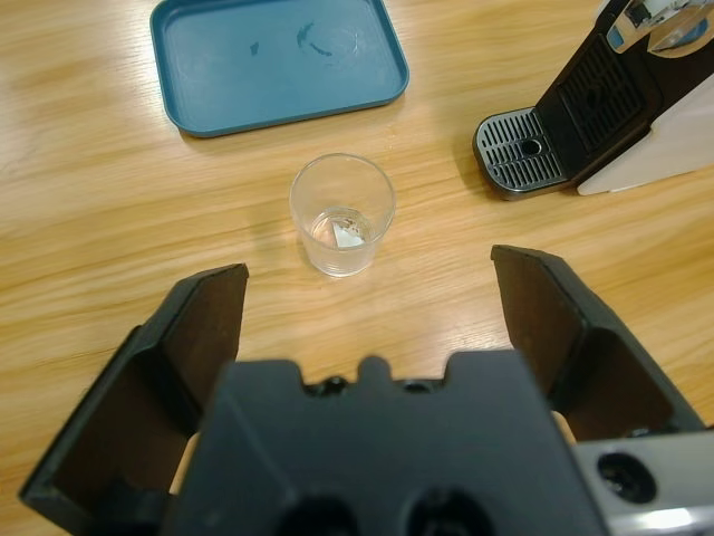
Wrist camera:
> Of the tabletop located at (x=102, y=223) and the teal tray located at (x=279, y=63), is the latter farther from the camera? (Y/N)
Y
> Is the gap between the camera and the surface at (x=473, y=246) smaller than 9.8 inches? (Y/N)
N
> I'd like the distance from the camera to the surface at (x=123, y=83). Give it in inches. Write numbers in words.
twelve inches
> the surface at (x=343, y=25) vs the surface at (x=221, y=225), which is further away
the surface at (x=343, y=25)
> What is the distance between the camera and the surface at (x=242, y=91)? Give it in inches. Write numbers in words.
thirteen inches
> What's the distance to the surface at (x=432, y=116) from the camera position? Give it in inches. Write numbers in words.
fourteen inches
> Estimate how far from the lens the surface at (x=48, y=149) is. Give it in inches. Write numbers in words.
twelve inches
